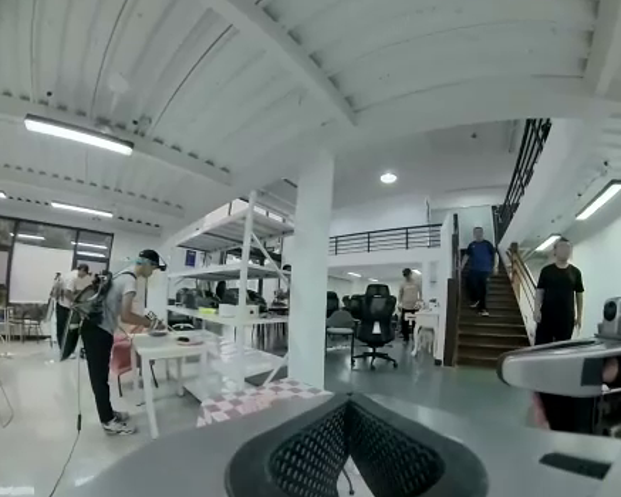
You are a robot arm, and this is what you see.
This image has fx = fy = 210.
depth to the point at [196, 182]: 10.9 feet
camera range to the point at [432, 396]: 5.2 feet
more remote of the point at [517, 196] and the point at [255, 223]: the point at [517, 196]
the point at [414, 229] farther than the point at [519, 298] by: 12.3 feet
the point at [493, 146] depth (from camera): 15.3 feet
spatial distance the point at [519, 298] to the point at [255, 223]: 15.5 feet
